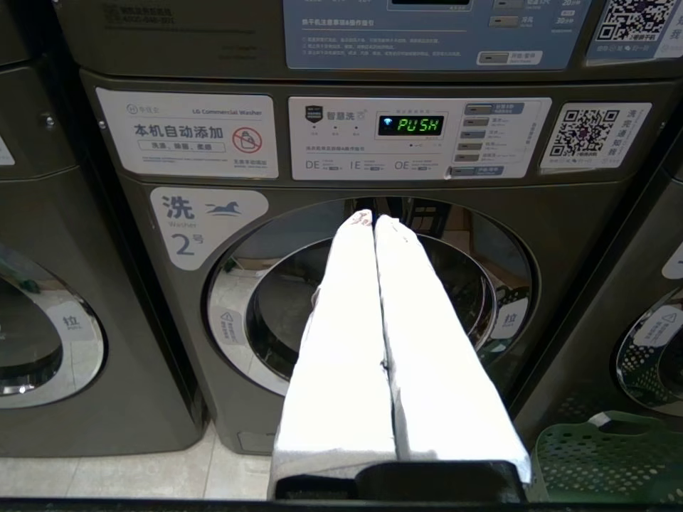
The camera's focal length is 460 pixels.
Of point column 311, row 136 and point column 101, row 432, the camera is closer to point column 311, row 136.
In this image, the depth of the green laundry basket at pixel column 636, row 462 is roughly forty-one inches.
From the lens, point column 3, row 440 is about forty-three inches away.
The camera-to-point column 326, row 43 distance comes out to eighteen inches.
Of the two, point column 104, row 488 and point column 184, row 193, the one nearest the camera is point column 184, row 193.
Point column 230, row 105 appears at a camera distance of nineteen inches.
